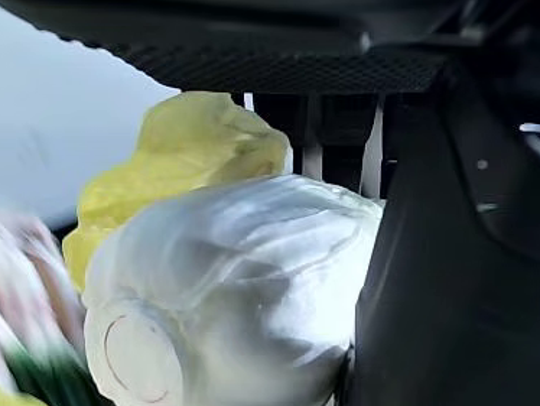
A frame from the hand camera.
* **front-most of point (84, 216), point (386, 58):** point (386, 58)
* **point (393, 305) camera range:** 61 mm
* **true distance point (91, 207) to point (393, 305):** 87 mm
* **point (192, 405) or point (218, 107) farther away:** point (218, 107)
